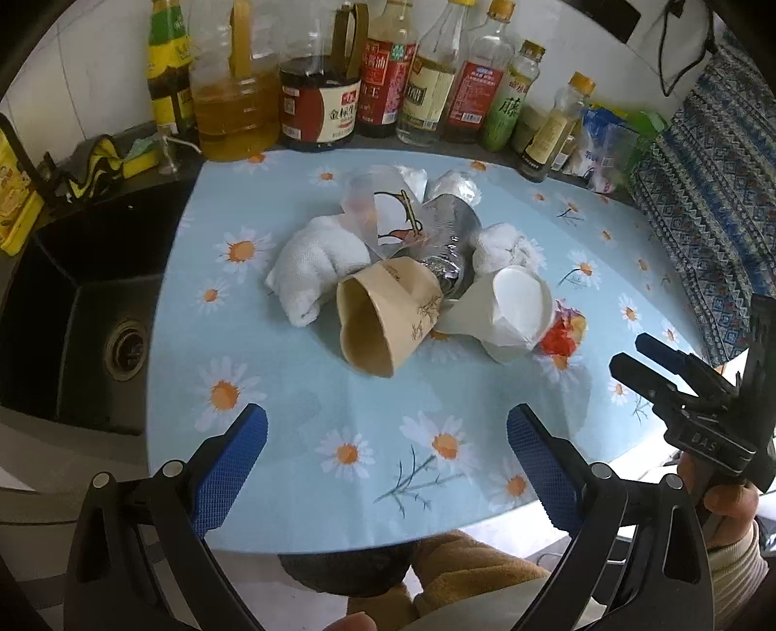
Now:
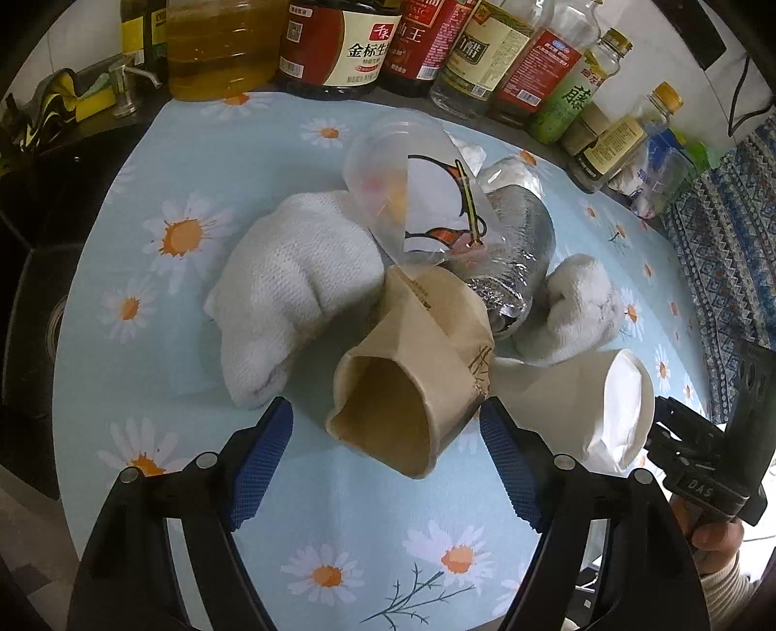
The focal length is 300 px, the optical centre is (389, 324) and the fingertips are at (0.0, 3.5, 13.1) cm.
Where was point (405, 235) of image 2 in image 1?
[378, 236]
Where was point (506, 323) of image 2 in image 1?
[451, 283]
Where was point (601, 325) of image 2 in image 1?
[514, 263]
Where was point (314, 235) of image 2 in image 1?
[330, 237]
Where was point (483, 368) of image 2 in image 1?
[433, 307]
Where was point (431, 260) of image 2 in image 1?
[394, 248]
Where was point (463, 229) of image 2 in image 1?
[409, 229]
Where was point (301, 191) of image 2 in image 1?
[316, 217]
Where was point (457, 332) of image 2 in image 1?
[416, 290]
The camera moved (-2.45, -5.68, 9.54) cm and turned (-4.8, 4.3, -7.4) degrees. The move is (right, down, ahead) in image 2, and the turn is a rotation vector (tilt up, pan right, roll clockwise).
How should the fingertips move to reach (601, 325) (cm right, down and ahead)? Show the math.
In image 1: (514, 263)
Lens distortion: too large to triangulate
Estimated depth ≈ 13.6 cm
Right of the camera ≈ 11.8 cm
Down from the camera ≈ 0.1 cm
Offset = (right, down, depth) - fingertips = (11.8, 0.1, 13.6) - (0.0, 3.5, 13.1) = (11.8, -3.4, 0.5) cm
Between the fingers? no
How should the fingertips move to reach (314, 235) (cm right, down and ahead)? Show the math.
In image 1: (330, 237)
Lens distortion: too large to triangulate
Estimated depth ≈ 11.6 cm
Right of the camera ≈ -3.1 cm
Down from the camera ≈ -3.6 cm
Offset = (right, down, depth) - fingertips = (-3.1, -3.6, 11.6) - (0.0, 3.5, 13.1) = (-3.1, -7.1, -1.5) cm
Between the fingers? no
